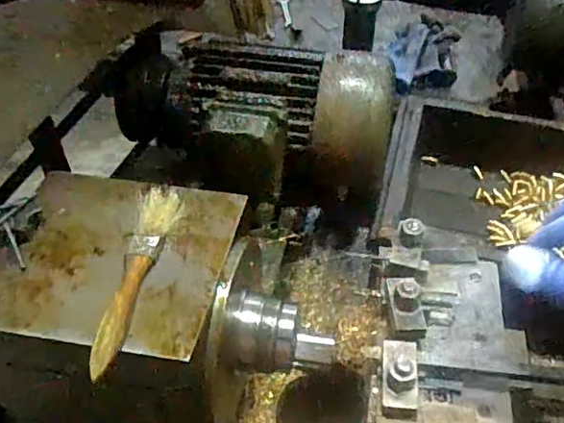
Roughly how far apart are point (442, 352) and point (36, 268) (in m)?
0.32

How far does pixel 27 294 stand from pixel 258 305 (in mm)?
164

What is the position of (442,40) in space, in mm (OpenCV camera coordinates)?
(263, -280, 901)

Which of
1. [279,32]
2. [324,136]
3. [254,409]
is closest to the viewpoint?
[254,409]

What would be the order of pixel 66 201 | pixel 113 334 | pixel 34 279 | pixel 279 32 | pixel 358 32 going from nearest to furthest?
1. pixel 113 334
2. pixel 34 279
3. pixel 66 201
4. pixel 358 32
5. pixel 279 32

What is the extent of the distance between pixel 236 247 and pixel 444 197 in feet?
1.67

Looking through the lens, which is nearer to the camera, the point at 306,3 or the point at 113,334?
the point at 113,334

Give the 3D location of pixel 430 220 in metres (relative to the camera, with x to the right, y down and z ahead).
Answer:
(0.221, 0.014, 0.817)

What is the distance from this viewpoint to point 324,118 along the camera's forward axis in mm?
656

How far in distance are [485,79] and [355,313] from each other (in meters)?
0.56

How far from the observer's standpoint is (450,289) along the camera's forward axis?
0.51 metres

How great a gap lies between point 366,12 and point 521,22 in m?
0.25

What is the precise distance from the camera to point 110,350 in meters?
0.35

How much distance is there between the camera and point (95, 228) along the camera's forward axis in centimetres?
43.0

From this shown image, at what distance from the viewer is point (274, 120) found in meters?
0.63

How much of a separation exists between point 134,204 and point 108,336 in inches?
4.84

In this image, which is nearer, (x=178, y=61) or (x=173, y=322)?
(x=173, y=322)

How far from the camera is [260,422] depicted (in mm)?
520

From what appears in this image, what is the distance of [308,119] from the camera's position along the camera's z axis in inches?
25.94

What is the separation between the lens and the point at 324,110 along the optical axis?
25.80 inches

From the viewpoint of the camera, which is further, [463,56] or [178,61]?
[463,56]

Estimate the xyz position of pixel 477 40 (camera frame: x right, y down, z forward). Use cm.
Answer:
(35.4, -31.0, 99.2)

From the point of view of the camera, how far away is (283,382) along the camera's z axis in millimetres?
549
